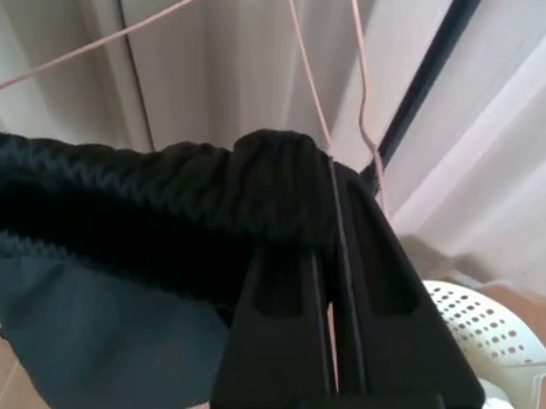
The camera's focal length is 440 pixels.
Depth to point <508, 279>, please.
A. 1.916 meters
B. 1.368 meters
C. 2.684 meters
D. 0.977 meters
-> B
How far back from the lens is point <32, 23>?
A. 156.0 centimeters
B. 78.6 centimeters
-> B
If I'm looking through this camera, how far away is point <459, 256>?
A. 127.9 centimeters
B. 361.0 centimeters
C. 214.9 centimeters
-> A
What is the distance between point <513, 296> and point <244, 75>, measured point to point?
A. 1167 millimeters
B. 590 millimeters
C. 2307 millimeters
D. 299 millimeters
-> A
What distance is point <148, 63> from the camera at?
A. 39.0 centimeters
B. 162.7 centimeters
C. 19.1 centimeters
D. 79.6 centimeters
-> D
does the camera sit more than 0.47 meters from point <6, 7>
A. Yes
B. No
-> A
